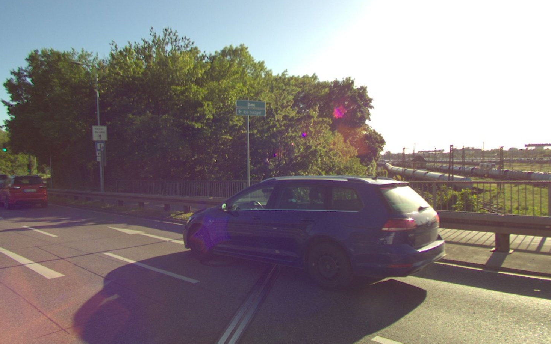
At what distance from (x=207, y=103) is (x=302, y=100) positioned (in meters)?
36.2

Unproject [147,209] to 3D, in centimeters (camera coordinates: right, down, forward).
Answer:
(-528, 151, 1506)

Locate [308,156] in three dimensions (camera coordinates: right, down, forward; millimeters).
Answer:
(1541, -734, 18227)

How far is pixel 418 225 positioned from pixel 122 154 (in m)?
23.5

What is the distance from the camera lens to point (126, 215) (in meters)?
14.3

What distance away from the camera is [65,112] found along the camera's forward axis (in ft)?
82.5

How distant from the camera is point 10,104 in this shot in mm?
32834

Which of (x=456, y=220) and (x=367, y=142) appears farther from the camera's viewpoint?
(x=367, y=142)

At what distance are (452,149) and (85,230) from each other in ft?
175

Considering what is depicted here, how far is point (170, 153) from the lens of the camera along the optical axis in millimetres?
19811

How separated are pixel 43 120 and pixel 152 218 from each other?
20.1 meters

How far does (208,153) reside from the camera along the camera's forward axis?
79.2 ft

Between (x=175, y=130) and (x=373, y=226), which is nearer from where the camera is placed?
(x=373, y=226)

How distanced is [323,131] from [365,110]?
31842 mm

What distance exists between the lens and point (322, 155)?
1841 centimetres

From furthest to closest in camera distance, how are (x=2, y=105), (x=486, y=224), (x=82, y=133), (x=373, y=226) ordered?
1. (x=2, y=105)
2. (x=82, y=133)
3. (x=373, y=226)
4. (x=486, y=224)

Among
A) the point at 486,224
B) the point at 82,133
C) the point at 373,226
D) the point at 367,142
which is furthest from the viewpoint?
the point at 367,142

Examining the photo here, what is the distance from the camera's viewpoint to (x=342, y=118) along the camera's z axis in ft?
169

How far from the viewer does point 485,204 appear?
4.07m

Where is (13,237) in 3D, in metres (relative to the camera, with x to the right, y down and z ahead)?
(-6.77, 1.65, 9.10)

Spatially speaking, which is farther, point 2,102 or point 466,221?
point 2,102

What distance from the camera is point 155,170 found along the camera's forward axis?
20.6 m

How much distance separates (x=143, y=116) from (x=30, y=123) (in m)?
15.2
